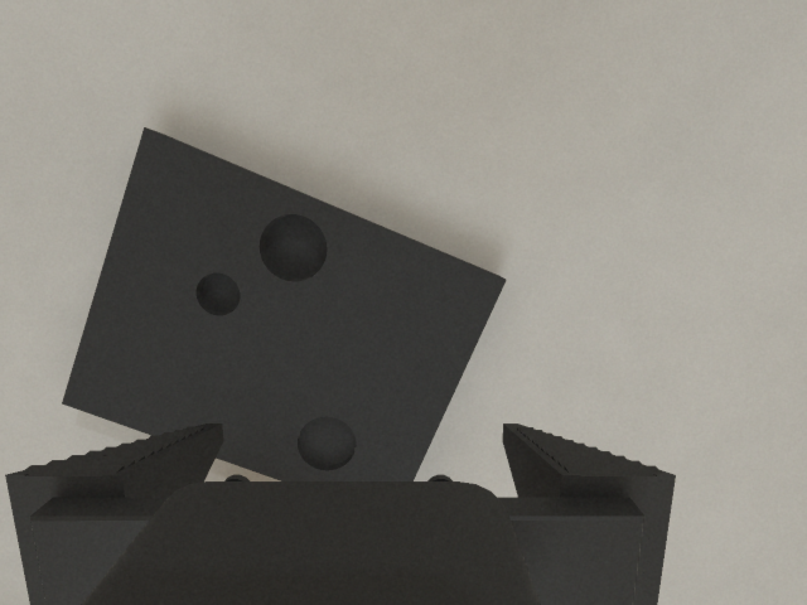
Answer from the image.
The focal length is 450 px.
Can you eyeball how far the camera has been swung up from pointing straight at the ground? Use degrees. 11°.
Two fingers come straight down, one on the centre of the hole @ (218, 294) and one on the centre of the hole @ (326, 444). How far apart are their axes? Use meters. 0.074 m.
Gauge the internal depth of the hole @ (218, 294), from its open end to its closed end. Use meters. 0.006 m.
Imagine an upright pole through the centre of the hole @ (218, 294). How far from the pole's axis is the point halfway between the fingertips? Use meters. 0.065 m.
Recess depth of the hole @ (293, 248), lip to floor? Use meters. 0.008 m.
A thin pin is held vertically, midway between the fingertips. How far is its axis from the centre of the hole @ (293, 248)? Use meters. 0.056 m.
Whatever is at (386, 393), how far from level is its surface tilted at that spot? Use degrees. 0°.
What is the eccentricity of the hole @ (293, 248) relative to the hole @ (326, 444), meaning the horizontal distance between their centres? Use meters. 0.080 m.
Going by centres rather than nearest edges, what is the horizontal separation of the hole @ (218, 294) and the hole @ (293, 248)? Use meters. 0.034 m.
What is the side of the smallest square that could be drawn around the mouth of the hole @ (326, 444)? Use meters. 0.024 m.
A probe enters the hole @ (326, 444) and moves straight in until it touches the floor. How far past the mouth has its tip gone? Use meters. 0.004 m.
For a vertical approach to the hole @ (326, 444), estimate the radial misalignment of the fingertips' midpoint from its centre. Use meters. 0.037 m.
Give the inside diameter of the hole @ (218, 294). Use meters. 0.017 m.
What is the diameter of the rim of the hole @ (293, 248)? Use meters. 0.025 m.
